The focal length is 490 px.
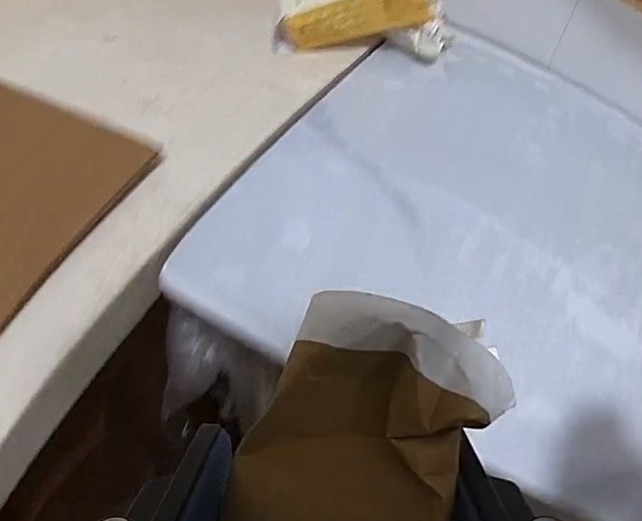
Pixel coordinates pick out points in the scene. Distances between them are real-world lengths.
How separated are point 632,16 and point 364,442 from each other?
0.47m

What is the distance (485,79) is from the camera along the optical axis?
0.42m

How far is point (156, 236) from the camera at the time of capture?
0.940ft

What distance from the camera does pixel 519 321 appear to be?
27.3cm

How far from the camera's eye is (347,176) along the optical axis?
327mm

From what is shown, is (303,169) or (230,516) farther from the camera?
(303,169)

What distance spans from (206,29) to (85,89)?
13.2cm

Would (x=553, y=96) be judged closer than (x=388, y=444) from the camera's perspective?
No

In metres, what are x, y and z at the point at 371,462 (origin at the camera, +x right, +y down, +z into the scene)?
(0.010, 0.042, 0.095)

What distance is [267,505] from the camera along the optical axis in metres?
0.09

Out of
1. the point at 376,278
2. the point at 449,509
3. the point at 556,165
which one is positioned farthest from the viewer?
the point at 556,165

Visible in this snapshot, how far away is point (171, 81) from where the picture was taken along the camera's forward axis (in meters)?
0.37

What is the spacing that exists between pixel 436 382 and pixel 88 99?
1.208 ft

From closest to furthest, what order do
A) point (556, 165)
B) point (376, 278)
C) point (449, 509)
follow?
point (449, 509) → point (376, 278) → point (556, 165)

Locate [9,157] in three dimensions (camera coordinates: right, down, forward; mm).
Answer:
(-237, -84, 309)

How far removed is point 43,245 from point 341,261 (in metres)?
0.19

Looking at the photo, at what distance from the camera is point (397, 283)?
0.28 metres

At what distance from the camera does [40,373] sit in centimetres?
22.7

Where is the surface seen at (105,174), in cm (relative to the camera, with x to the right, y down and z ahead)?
(-14.5, -6.1, 30.4)

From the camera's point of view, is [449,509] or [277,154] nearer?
[449,509]

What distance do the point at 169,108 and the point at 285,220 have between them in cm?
14.0

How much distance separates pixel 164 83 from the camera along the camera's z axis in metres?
0.37

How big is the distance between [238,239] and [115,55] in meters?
0.25
